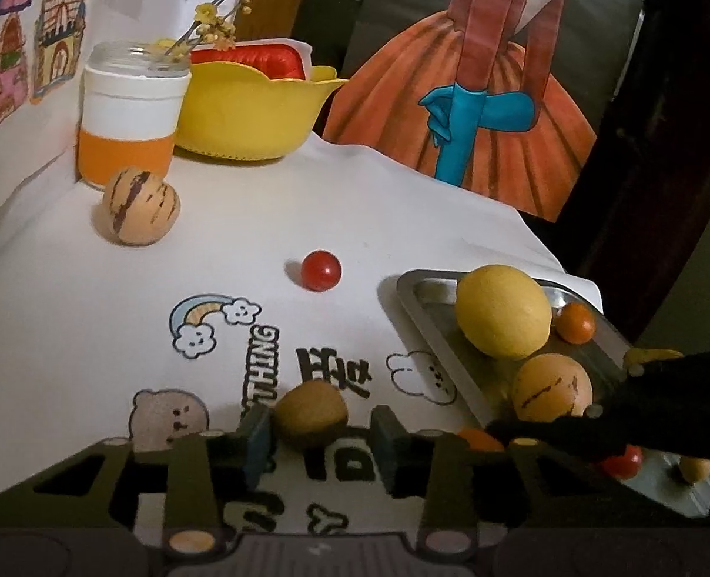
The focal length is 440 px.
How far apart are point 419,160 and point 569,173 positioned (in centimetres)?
37.7

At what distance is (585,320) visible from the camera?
29.8 centimetres

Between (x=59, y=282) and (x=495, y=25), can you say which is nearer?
(x=59, y=282)

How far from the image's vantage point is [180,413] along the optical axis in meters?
0.158

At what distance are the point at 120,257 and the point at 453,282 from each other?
0.220 m

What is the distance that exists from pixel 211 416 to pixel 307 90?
0.297m

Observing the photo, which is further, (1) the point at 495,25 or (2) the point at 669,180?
(2) the point at 669,180

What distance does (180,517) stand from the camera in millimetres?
60

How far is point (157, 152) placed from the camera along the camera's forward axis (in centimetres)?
29.3

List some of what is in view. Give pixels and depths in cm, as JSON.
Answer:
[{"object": "brown fruit", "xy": [311, 413], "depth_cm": 15.1}]

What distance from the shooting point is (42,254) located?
0.666ft

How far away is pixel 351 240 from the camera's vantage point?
13.30 inches

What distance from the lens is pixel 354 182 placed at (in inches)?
17.98

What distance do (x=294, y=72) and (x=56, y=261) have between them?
0.886 ft

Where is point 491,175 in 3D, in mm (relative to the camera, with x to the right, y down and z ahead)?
(295, -243, 886)

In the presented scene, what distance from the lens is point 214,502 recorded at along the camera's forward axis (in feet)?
0.218

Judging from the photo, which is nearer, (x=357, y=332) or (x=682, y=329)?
(x=357, y=332)

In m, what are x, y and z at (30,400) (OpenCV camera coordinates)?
(-0.127, 0.043, 0.132)
